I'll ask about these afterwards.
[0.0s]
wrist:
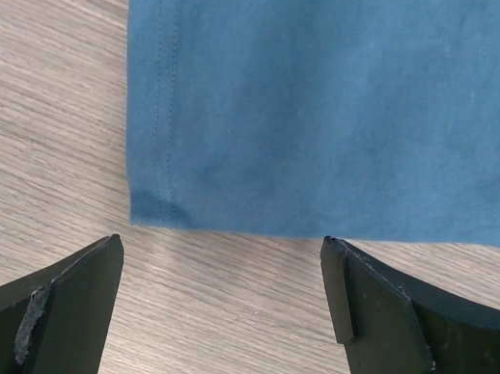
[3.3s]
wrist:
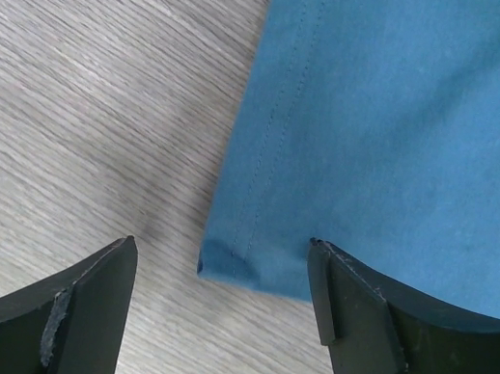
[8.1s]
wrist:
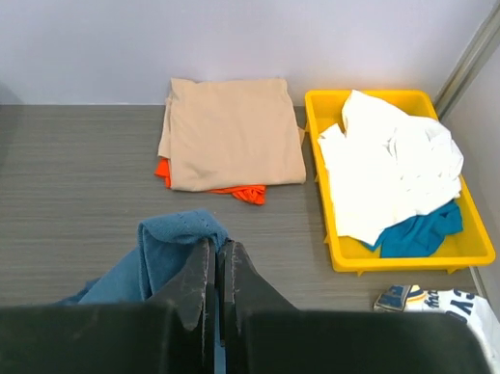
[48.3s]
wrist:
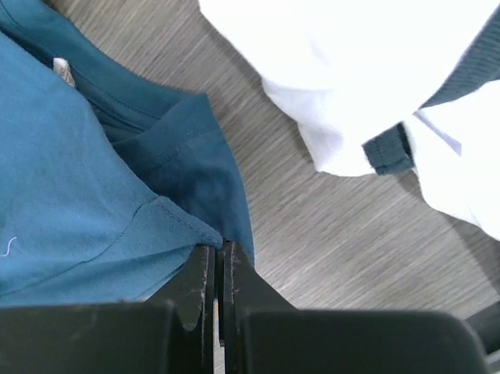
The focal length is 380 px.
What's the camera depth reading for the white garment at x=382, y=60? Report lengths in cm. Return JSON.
{"result_cm": 12.7}

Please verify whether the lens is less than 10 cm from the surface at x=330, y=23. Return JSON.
{"result": false}

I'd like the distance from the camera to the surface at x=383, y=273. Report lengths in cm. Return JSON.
{"result_cm": 22.4}

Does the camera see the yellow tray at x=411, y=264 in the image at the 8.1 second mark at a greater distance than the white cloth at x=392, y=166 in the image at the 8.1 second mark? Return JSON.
{"result": false}

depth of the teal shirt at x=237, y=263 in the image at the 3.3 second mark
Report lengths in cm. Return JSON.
{"result_cm": 15.5}

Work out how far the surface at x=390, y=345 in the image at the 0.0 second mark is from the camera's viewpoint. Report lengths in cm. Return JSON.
{"result_cm": 9.3}

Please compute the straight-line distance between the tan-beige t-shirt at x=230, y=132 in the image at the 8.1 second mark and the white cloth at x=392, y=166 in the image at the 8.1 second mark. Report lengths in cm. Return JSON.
{"result_cm": 29.5}

